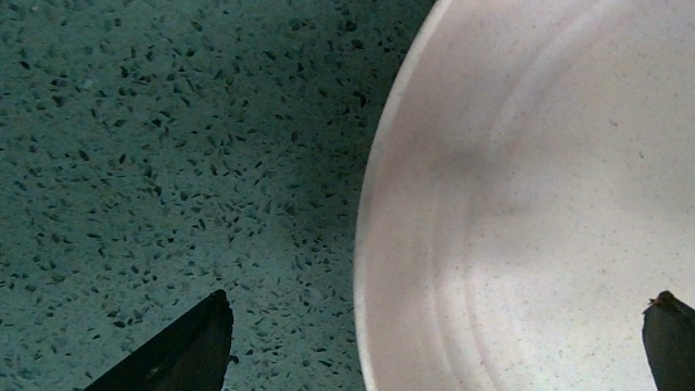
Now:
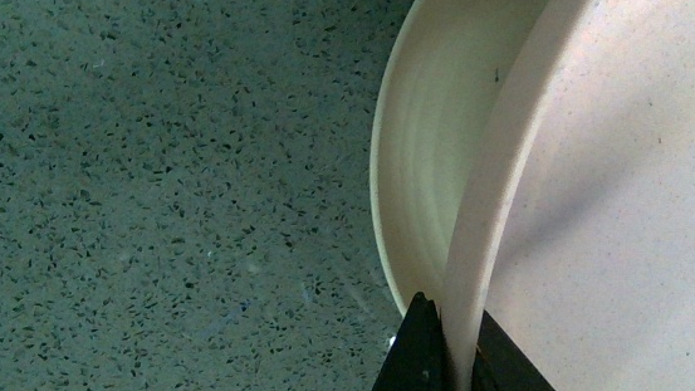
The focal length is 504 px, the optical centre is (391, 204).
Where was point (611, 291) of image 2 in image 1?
out of view
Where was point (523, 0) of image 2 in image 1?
out of view
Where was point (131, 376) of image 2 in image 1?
out of view
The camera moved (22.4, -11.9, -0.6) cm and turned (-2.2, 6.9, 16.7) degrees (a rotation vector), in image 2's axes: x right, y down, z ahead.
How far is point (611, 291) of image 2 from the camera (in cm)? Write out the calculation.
Same point in image 1: out of view, so can't triangulate
Depth by eye ≈ 13.0 cm
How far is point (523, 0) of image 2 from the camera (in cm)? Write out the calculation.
Same point in image 1: out of view, so can't triangulate
Depth by eye ≈ 16.3 cm
